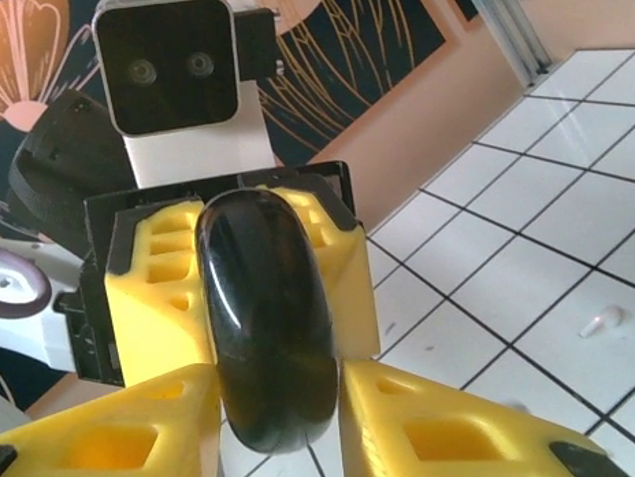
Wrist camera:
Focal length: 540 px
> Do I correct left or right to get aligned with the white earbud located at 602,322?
right
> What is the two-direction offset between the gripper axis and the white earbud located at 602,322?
0.259 m to the right / 0.209 m down
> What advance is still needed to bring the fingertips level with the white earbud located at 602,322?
about 0.263 m
